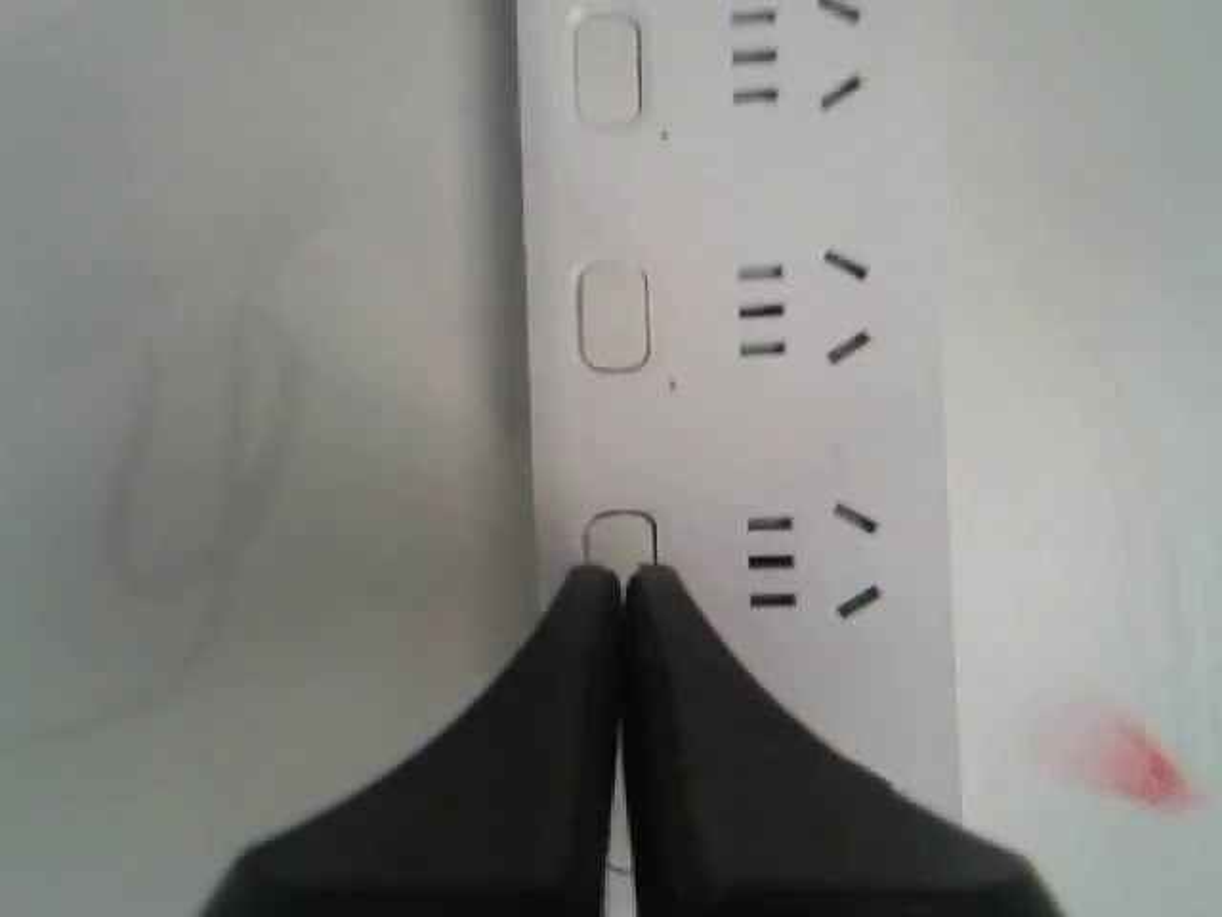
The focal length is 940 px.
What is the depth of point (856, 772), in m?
0.071
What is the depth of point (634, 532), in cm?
15.4
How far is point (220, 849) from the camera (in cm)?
19.2
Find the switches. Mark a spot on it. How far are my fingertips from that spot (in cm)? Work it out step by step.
Where the fingertips would meet: at (621, 683), depth ≈ 12.0 cm
Switches: at (613, 319), depth ≈ 15.7 cm
Forward = object depth - fingertip depth = 15.7 - 12.0 = 3.7 cm
Right of the fingertips ≈ -0.1 cm
Down from the fingertips ≈ -5.0 cm
Total distance = √(forward² + right² + down²) = √(3.7² + (-0.1)² + (-5.0)²) = 6.2 cm
